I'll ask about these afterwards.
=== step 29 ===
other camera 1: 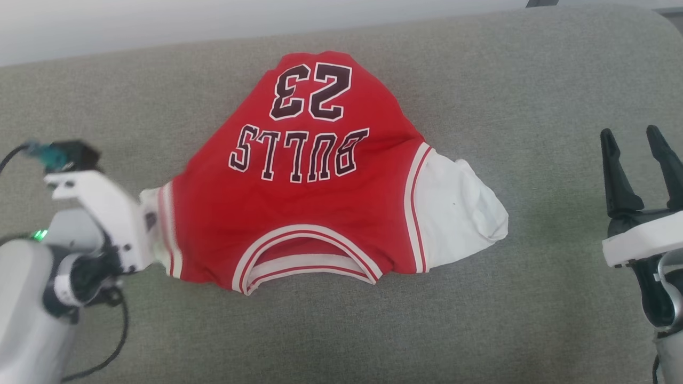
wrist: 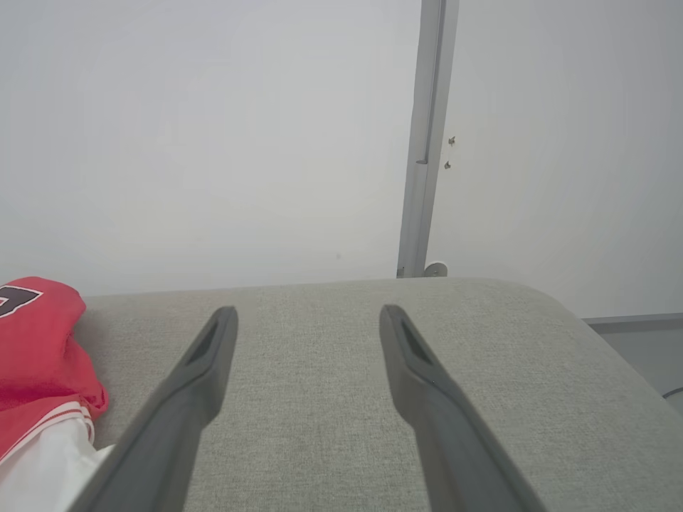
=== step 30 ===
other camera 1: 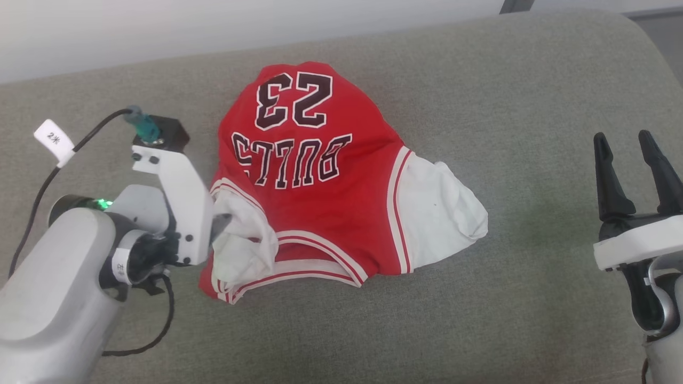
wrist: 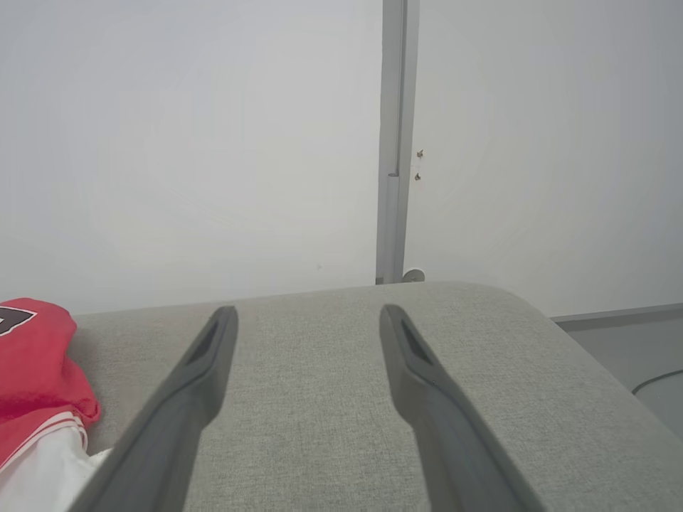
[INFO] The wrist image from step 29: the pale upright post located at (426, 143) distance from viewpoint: 55 cm
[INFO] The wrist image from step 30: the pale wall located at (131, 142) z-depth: 44 cm
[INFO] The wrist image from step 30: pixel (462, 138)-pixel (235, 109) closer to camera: pixel (235, 109)
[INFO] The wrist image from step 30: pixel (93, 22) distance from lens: 38 cm
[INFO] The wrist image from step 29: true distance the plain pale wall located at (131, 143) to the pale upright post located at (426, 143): 42 cm
